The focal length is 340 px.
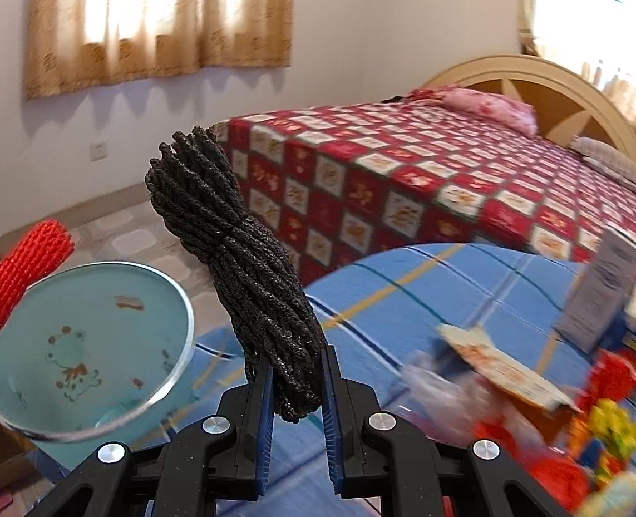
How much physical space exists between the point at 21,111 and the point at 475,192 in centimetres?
168.6

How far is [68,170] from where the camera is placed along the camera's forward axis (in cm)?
128.7

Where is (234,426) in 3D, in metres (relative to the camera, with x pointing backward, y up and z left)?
(-0.071, -0.039, 0.019)

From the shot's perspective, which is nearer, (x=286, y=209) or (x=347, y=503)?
(x=347, y=503)

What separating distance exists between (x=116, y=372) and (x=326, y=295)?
309mm

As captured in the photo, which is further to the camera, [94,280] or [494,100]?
[494,100]

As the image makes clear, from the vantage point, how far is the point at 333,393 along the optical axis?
0.284 feet

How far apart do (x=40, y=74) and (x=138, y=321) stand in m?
1.36

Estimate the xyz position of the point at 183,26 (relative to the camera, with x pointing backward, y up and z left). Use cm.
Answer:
(-129.0, 113.4, 61.8)

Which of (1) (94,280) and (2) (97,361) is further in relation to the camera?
(2) (97,361)

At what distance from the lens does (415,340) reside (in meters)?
0.27

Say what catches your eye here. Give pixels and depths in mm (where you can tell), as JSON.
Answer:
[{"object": "blue checked cloth", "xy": [409, 298], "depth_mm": 309}, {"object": "black foam net sleeve", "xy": [242, 265]}, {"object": "basin", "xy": [86, 348], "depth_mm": 345}]

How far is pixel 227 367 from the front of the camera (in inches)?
9.03

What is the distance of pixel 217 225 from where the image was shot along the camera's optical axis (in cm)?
11.8

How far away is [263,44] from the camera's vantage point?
1731 millimetres

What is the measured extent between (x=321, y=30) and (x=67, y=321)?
2.44 m

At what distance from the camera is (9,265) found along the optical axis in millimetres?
181

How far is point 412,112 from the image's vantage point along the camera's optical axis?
145.1cm
